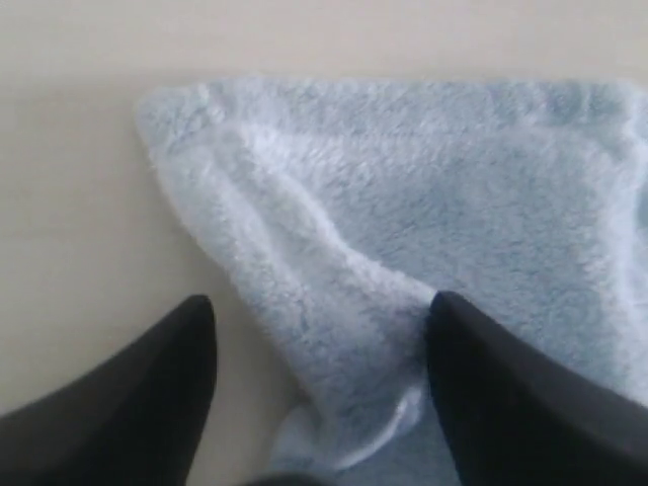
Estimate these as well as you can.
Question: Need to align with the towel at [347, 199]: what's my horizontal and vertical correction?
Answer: 0.006m right, 0.026m up

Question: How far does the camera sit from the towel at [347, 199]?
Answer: Roughly 0.148m

